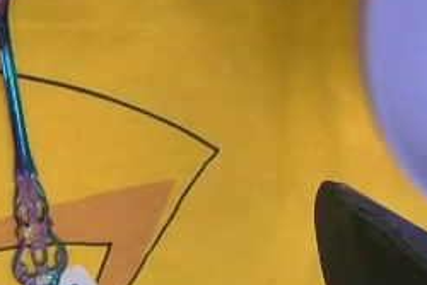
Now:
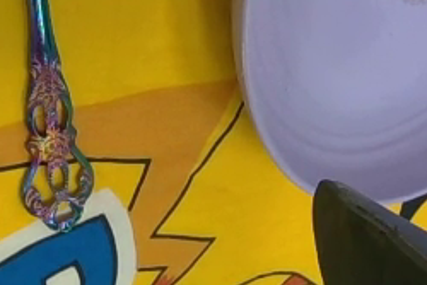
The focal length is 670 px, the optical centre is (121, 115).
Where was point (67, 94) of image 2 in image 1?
[44, 196]
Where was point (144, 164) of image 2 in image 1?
[106, 246]
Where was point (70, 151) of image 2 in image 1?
[49, 236]
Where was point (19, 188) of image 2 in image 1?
[11, 264]
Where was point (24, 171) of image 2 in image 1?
[15, 251]
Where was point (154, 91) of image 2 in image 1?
[110, 193]
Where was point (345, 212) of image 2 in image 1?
on the gripper
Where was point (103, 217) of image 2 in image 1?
out of view
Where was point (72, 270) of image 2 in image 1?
out of view
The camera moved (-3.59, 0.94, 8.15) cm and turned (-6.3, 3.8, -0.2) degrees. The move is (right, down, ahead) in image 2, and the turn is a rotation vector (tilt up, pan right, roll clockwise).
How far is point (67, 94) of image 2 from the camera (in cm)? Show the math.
In image 1: (44, 196)
Lens distortion: small
With the camera's turn undone = (44, 196) rotated by (6.3, -3.8, 0.2) degrees = (-1, 122)
Parallax in x = -1 - 67 = -68 px
Pixels from centre = -1 - 121 = -122 px
Depth = (focal length * move right - pixels from centre * move ahead) / parallax = (670 * (-3.59) - (-122) * 8.15) / (-68) = (-2405.3 - (-994.3)) / (-68) = -1411 / (-68) = 20.8 cm
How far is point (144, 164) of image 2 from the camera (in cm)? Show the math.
In image 1: (106, 246)
Lens distortion: small
With the camera's turn undone = (106, 246) rotated by (6.3, -3.8, 0.2) degrees = (62, 171)
Parallax in x = 62 - 144 = -82 px
Pixels from centre = 62 - 121 = -59 px
Depth = (focal length * move right - pixels from centre * move ahead) / parallax = (670 * (-3.59) - (-59) * 8.15) / (-82) = (-2405.3 - (-480.85)) / (-82) = -1924.45 / (-82) = 23.5 cm
